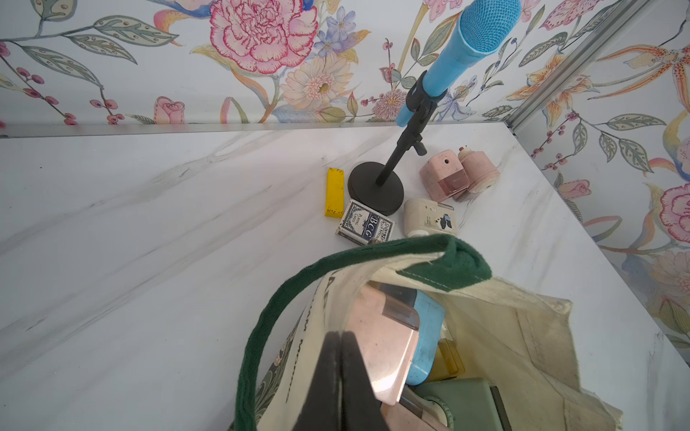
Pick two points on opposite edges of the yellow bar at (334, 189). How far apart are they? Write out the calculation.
Actual size ≈ 9.1 cm
Edge pixels: (333, 217), (336, 168)
Apparent size = √((336 − 333)² + (217 − 168)²) = 49 px
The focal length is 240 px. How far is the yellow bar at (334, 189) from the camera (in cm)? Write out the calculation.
Distance from the camera = focal length × actual size / apparent size = 240 × 9.1 / 49 = 44.6 cm
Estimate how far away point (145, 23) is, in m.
0.32
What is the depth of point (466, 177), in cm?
44.9
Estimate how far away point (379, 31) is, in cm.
41.6
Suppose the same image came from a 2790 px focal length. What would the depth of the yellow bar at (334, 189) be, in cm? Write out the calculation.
Distance from the camera = focal length × actual size / apparent size = 2790 × 9.1 / 49 = 518.1 cm
